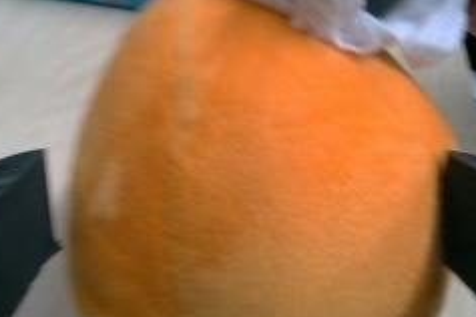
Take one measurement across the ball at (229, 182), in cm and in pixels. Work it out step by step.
True span ≈ 7.2 cm
Edges: (75, 171), (439, 198)
Span in the image = √((439 − 75)² + (198 − 171)²) = 365 px
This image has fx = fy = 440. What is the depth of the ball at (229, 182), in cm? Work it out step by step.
Depth = focal length × true span ÷ span in the image = 440 × 7.2 ÷ 365 = 8.7 cm
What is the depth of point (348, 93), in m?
0.093
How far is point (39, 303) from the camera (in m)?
0.164
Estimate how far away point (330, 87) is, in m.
0.092
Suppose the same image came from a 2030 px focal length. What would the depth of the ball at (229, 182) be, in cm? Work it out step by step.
Depth = focal length × true span ÷ span in the image = 2030 × 7.2 ÷ 365 = 40.0 cm
